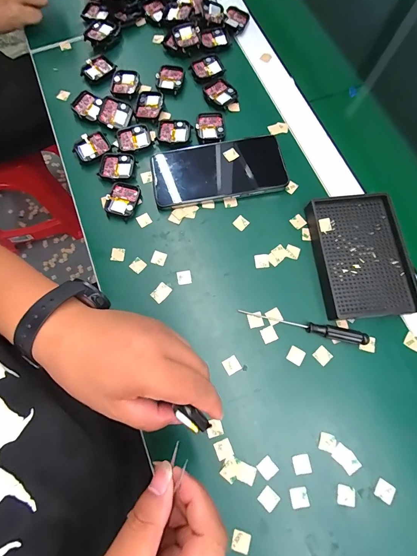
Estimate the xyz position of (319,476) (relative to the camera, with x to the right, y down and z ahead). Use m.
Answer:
(0.103, 0.185, 0.296)

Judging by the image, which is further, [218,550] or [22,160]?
[22,160]

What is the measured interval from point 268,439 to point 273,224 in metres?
0.23

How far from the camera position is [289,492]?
0.29 m

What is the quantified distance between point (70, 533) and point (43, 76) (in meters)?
0.55

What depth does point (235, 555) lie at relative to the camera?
0.918 ft

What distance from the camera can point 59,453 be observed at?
24.9 centimetres

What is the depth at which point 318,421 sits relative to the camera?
0.31 metres

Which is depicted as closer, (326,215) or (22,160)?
(326,215)

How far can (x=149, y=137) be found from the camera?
0.38 metres

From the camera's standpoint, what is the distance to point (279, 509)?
0.948 feet

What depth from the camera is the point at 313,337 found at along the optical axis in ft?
1.07

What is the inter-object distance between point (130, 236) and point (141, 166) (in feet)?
0.32

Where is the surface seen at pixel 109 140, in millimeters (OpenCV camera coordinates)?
(-133, -185, 380)

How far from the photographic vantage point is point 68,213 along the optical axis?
0.97 m

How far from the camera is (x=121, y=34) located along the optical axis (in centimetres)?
42.2

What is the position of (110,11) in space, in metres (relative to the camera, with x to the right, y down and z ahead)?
(-0.150, -0.406, 0.420)

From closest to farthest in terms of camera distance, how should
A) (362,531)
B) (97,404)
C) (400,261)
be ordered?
(97,404)
(362,531)
(400,261)

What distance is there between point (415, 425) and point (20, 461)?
353 millimetres

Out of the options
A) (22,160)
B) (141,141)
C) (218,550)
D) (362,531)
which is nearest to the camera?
(218,550)

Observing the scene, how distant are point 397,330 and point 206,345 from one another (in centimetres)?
20.6

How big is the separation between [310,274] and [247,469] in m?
0.21

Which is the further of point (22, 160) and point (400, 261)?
point (22, 160)
